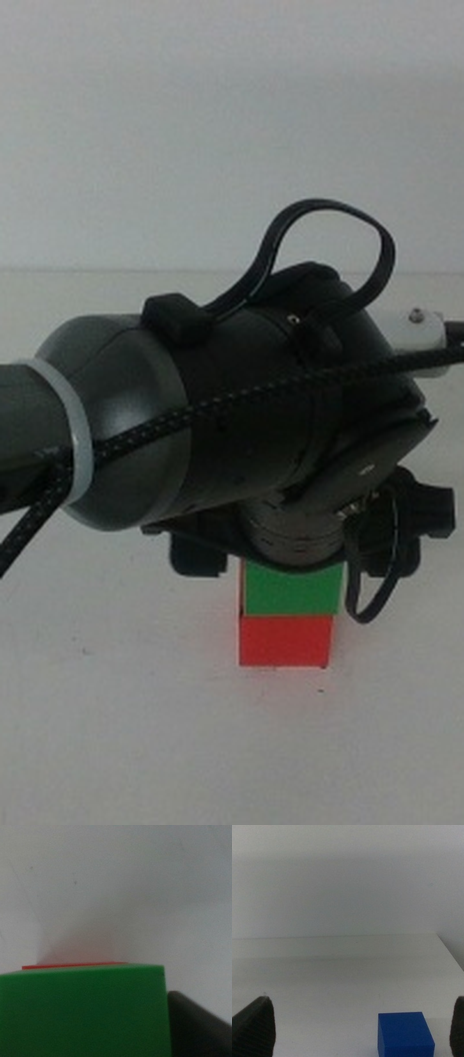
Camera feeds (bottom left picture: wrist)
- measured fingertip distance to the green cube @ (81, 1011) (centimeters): 3.8
